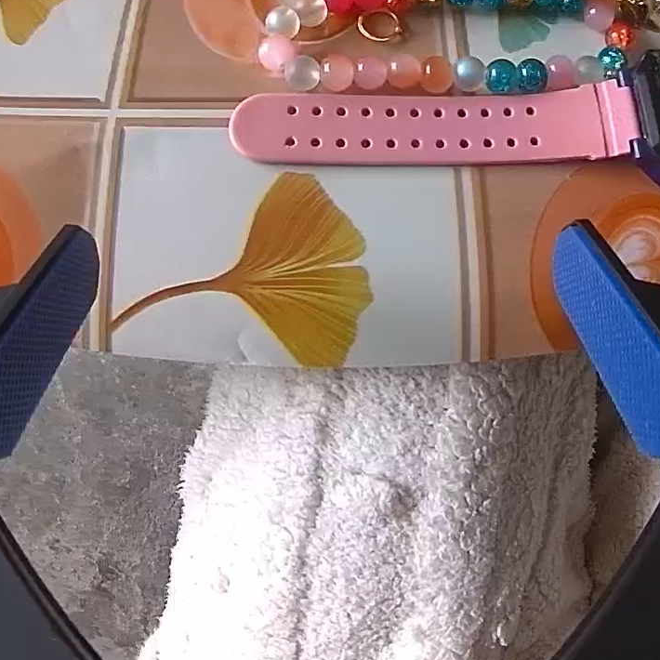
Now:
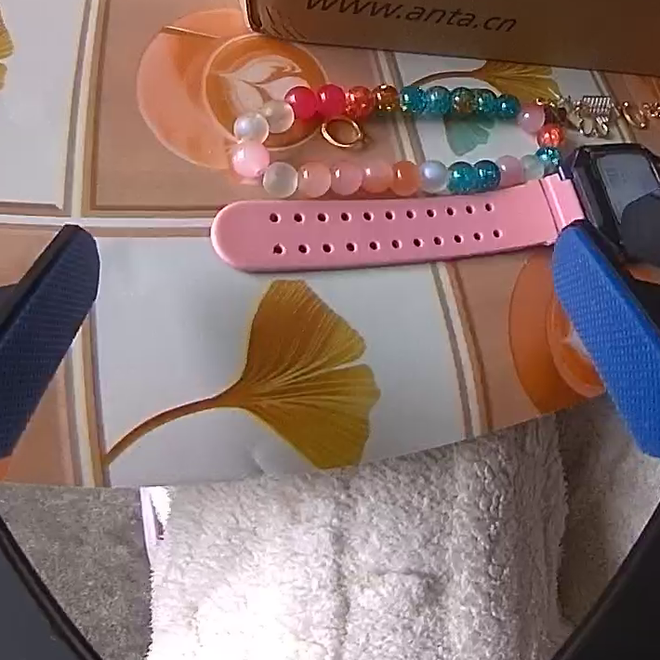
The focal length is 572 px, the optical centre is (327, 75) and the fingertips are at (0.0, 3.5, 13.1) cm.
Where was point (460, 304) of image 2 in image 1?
[479, 214]
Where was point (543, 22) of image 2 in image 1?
out of view
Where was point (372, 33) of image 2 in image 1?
out of view
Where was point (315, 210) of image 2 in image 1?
[335, 104]
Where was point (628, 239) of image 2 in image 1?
out of view
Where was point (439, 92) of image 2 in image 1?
out of view
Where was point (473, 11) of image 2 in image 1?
out of view
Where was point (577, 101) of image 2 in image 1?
out of view
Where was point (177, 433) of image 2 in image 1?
[173, 310]
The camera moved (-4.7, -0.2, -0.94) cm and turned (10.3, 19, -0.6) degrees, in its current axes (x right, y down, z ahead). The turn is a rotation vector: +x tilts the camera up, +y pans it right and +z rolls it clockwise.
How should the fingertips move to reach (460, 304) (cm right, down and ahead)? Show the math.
In image 1: (479, 214)
Lens distortion: noticeable, but triangulation still works here
Corrected for the turn = (479, 214) rotated by (-10.3, -19, 0.6) degrees = (287, 324)
Shift in x = 287 - 460 = -173 px
Pixels from centre = 287 - 327 = -40 px
Depth = (focal length · move right - pixels from centre · move ahead) / shift = (572 · (-4.7) - (-40) · (-0.94)) / (-173) = (-2688.4 - 37.6) / (-173) = -2726 / (-173) = 15.8 cm
Right of the camera ≈ 4.0 cm
Down from the camera ≈ 6.8 cm
From the fingertips = (right, down, depth) - fingertips = (4.0, 6.8, 15.8) - (0.0, 3.5, 13.1) = (4.0, 3.3, 2.7) cm
Would the fingertips close on that exact spot? no
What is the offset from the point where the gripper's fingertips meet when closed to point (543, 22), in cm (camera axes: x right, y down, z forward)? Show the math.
In image 1: out of view, so can't triangulate
Depth ≈ 20.5 cm
Right of the camera ≈ 8.2 cm
Down from the camera ≈ -2.0 cm
From the fingertips = (right, down, depth) - fingertips = (8.2, -2.0, 20.5) - (0.0, 3.5, 13.1) = (8.2, -5.5, 7.4) cm
Would the fingertips close on that exact spot? no
